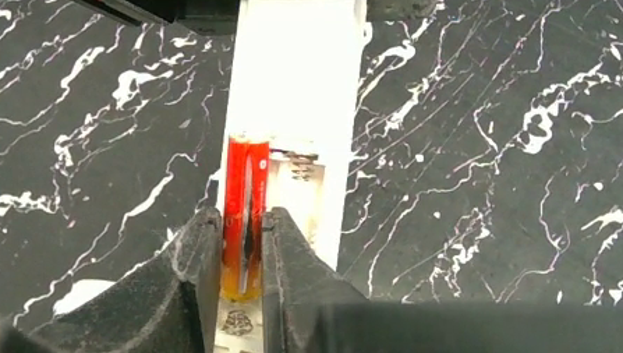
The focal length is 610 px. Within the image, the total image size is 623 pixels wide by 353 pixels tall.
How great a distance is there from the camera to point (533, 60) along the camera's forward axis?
52.2 centimetres

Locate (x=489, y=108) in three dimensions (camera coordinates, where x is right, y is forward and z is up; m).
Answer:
(0.146, 0.507, 0.057)

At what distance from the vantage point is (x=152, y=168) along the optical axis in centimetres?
49.6

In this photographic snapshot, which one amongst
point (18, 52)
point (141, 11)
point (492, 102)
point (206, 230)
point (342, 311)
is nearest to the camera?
point (342, 311)

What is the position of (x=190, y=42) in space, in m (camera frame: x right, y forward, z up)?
(-0.112, 0.543, 0.123)

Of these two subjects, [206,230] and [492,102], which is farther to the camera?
[492,102]

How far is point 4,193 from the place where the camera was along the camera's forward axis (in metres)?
0.49

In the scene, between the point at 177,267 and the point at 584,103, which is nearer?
the point at 177,267

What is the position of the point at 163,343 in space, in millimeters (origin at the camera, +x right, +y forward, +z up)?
(-18, 72, -20)

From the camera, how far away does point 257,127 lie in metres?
0.15

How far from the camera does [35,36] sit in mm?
552

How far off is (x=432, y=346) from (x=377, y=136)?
18.56 inches

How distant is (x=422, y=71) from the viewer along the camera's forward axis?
0.52 meters

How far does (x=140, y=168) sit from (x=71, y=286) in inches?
4.26

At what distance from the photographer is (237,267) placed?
0.14 m

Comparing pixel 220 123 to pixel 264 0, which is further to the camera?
pixel 220 123

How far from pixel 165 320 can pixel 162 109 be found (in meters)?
0.46

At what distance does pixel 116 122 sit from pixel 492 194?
1.041 ft

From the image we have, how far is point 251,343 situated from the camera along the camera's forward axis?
0.15m

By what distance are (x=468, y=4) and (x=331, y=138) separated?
1.476 ft

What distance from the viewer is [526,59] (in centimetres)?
52.3

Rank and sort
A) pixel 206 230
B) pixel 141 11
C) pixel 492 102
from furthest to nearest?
pixel 492 102, pixel 141 11, pixel 206 230

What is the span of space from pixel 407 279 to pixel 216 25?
0.32 metres
